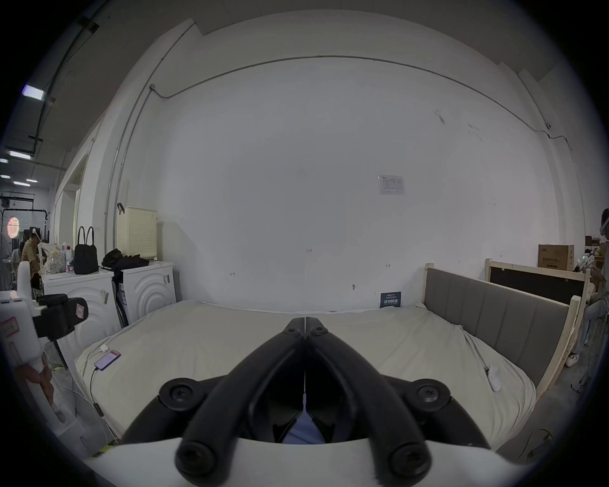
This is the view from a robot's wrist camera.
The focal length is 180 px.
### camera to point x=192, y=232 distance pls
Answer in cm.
It's 145.6 cm away.

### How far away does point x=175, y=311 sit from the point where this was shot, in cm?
Close to 104.9 cm.

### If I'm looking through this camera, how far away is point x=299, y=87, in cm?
It's about 134.2 cm away.

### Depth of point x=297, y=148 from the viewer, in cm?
I'd estimate 134.8 cm.

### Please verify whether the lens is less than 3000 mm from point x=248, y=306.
Yes.

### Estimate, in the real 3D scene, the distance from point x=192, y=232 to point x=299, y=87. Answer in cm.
Roughly 175.2 cm in a straight line.

